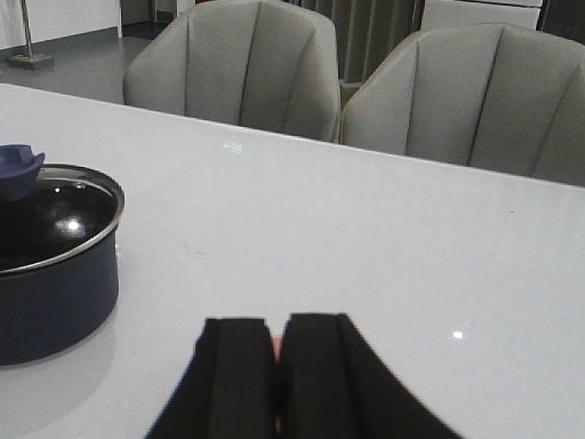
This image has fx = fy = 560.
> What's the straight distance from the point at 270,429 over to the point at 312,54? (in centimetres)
113.0
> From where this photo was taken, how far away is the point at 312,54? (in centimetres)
114.4
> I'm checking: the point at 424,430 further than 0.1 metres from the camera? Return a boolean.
false
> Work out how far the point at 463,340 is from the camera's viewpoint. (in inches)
19.8
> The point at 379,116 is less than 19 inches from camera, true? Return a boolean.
false
